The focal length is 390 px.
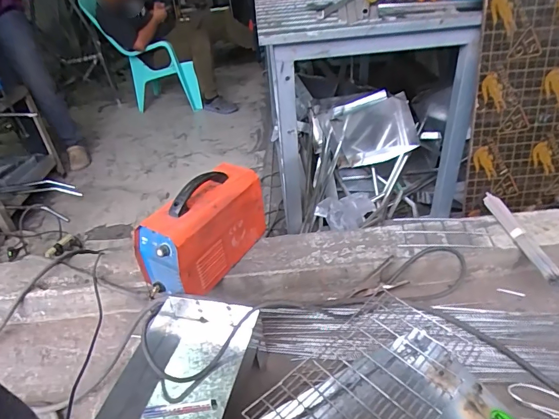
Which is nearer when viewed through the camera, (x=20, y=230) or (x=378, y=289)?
(x=378, y=289)

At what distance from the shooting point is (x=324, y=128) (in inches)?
71.47

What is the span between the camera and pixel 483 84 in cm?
107.0

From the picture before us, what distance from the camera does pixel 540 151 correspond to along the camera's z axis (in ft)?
3.727

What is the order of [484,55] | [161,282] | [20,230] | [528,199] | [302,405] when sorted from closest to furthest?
[302,405] → [161,282] → [484,55] → [528,199] → [20,230]

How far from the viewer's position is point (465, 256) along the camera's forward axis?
1.016 metres

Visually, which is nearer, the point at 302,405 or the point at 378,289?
the point at 302,405

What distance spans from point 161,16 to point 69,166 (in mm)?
1048

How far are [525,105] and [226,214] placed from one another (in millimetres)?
873

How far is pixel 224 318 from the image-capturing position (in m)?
0.879

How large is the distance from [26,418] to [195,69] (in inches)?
99.81

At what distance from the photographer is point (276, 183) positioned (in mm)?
2087

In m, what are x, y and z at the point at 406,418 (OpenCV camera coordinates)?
(0.200, 0.330, 0.620)

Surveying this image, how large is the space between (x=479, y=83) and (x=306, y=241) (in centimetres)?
64.3

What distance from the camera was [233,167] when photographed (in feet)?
3.359

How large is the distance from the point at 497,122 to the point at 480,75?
5.61 inches

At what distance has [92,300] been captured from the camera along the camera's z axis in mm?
1019

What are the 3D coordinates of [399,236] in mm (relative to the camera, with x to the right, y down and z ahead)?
(329, 74, 1076)

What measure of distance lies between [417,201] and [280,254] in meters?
0.922

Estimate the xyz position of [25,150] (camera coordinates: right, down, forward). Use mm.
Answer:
(-1553, -359, 2400)

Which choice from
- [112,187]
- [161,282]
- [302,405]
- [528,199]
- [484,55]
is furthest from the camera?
[112,187]

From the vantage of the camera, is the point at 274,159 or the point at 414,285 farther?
the point at 274,159

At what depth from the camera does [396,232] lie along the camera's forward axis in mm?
1092
